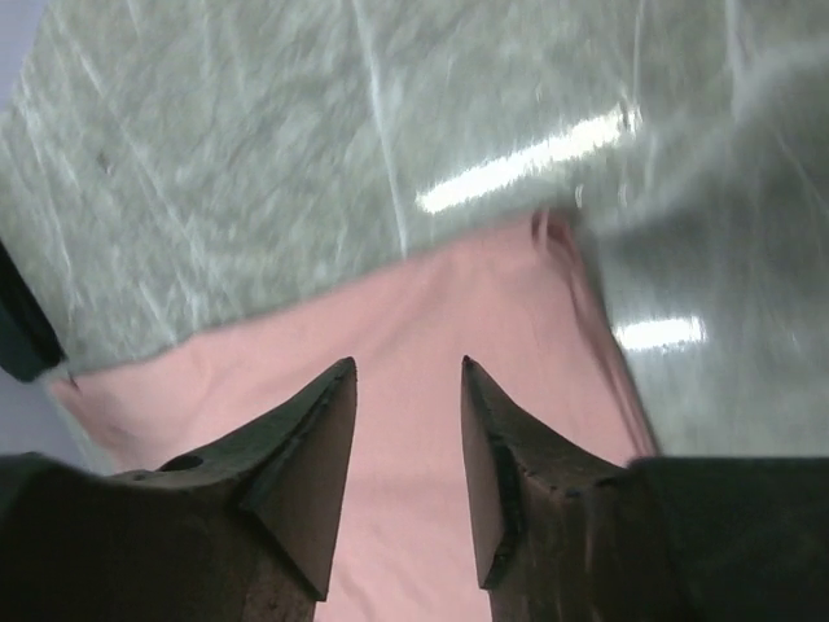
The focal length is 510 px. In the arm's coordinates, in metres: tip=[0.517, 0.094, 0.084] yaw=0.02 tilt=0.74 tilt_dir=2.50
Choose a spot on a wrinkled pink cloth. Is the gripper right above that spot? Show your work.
Wrinkled pink cloth: pixel (496, 298)
Going straight down, the gripper lands at: (504, 302)
Offset right in the picture ≈ -0.004 m
Offset up in the picture ≈ 0.001 m
Picture right, in the arm's axes = (cos(yaw), sin(yaw)) = (cos(0.02), sin(0.02)) = (1.000, 0.020)
Picture up, in the arm's axes = (-sin(yaw), cos(yaw)) = (-0.020, 1.000)
Move = offset right × picture right + offset up × picture up = -0.004 × (1.000, 0.020) + 0.001 × (-0.020, 1.000) = (-0.004, 0.001) m
Target = tip + move = (0.517, 0.094) + (-0.004, 0.001) = (0.513, 0.095) m
Length of the move = √((-0.004)² + 0.001²) = 0.004 m
Lined up (within 0.02 m)? 0.004 < 0.02, so yes
